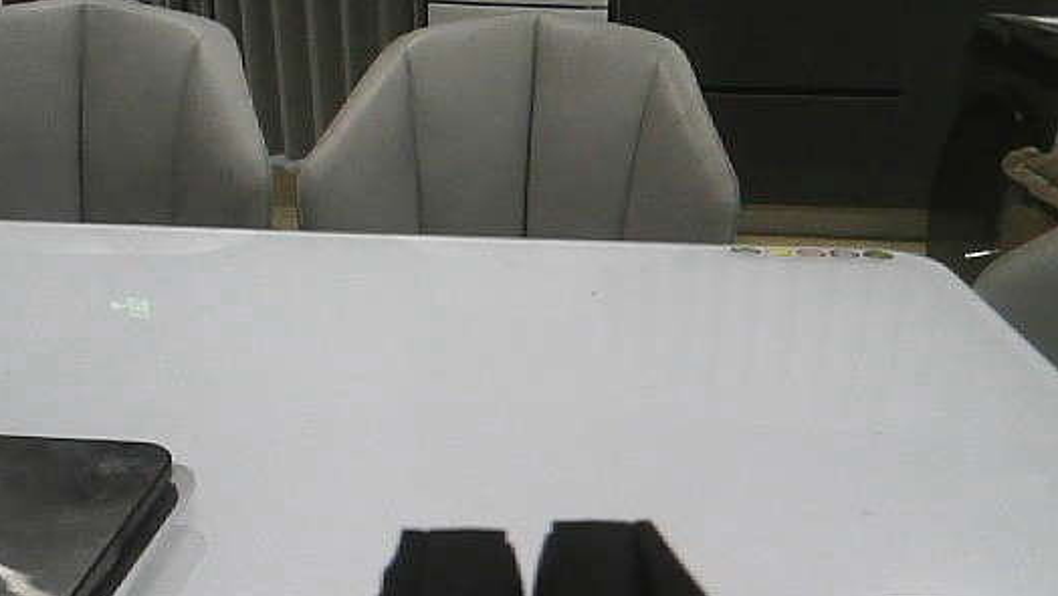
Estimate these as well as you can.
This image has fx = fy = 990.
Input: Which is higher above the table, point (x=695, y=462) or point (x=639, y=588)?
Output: point (x=639, y=588)
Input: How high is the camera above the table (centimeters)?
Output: around 26.6cm
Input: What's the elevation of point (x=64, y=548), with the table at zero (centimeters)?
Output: around 3.8cm
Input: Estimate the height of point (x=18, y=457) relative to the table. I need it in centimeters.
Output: around 3.8cm
